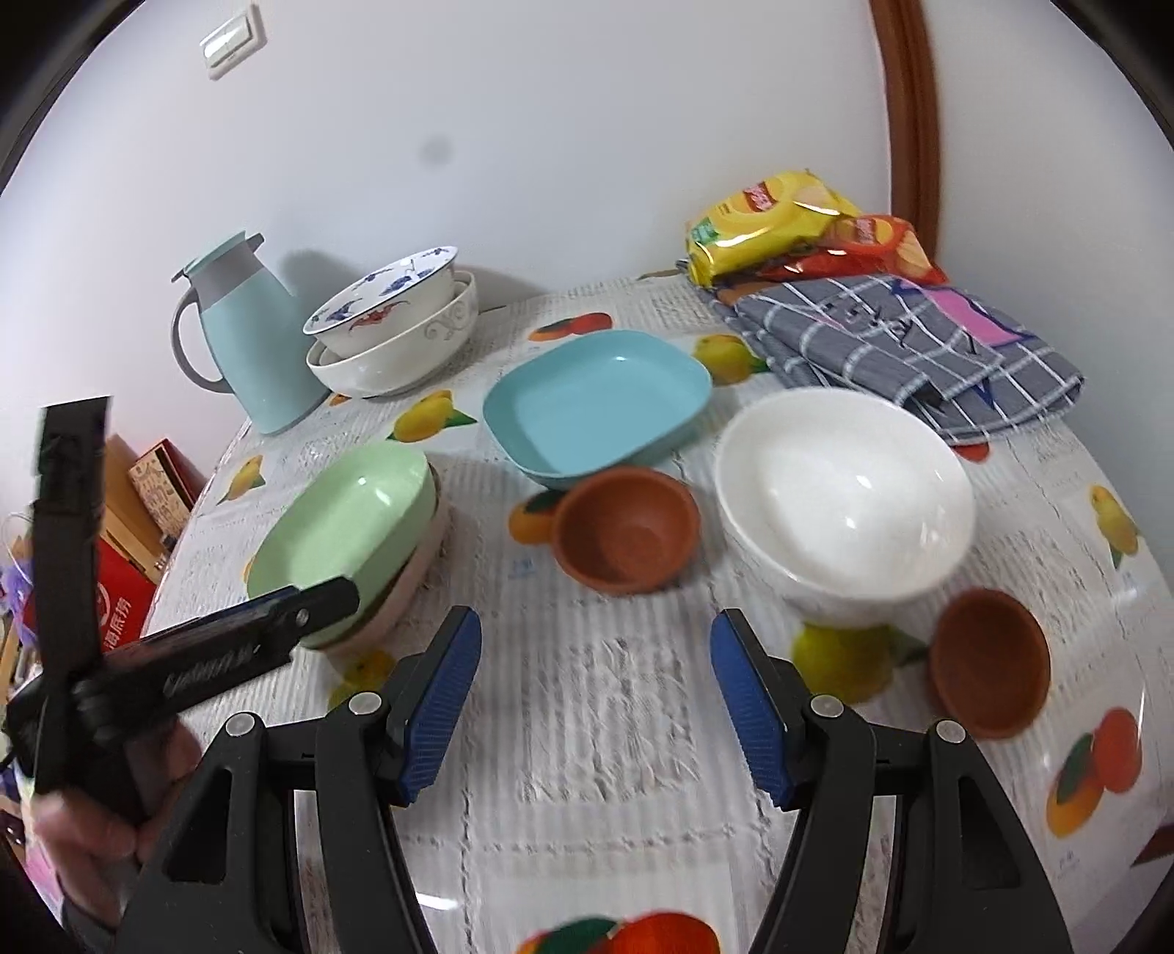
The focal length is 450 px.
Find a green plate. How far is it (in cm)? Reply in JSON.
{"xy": [356, 525], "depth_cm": 28.1}
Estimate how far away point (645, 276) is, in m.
0.491
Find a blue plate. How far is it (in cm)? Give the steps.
Pixel: (609, 398)
Endpoints: (496, 439), (705, 369)
Span in the image = √((705 − 496)² + (439 − 369)²) = 220 px
Physical span ≈ 14.8 cm
Distance from the camera = focal length × physical span / span in the image = 450 × 14.8 / 220 = 30.3 cm
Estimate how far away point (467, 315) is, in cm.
39.3
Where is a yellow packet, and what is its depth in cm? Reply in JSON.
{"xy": [764, 220], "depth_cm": 35.1}
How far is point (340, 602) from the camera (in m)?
0.172
